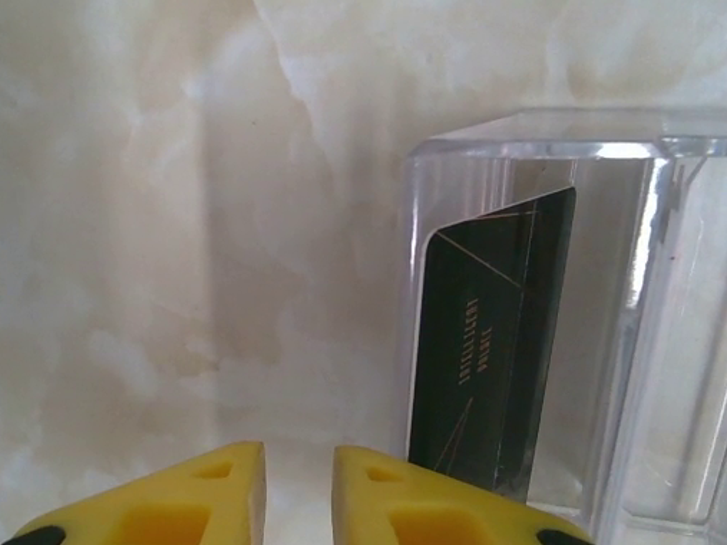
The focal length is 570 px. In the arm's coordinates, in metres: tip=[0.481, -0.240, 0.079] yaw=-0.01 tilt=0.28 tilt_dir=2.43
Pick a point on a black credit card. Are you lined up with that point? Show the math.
Black credit card: at (495, 264)
Where the gripper would land: (349, 334)
Gap right in the picture ≈ 0.029 m
Gap up in the picture ≈ 0.035 m
Picture right, in the arm's axes = (cos(yaw), sin(yaw)) = (cos(-0.01), sin(-0.01)) = (1.000, -0.010)
Picture up, in the arm's axes = (-sin(yaw), cos(yaw)) = (0.010, 1.000)
Move = gap right · picture right + gap up · picture up = 0.029 · (1.000, -0.010) + 0.035 · (0.010, 1.000) = (0.029, 0.035) m
Goal = tip + move = (0.481, -0.240) + (0.029, 0.035) = (0.510, -0.205) m
Distance to move = √(0.029² + 0.035²) = 0.045 m
Lined up (within 0.02 m)? 0.045 ≥ 0.02, so no
